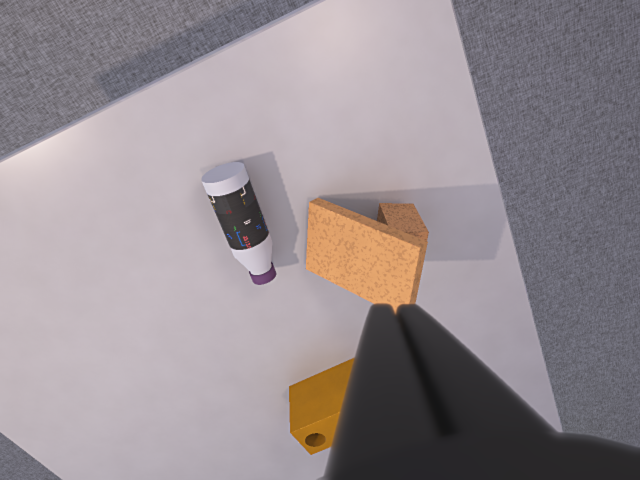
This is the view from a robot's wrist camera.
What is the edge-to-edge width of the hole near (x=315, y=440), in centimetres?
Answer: 2.9 cm
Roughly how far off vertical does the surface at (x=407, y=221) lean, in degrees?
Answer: 0 deg
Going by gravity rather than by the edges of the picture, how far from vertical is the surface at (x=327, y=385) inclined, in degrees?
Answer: 0 deg
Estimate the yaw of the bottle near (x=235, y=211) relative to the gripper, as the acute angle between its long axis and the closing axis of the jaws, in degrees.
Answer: 76 deg
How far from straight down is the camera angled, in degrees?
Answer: 31 deg
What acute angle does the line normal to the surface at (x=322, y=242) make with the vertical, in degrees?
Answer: 43 deg
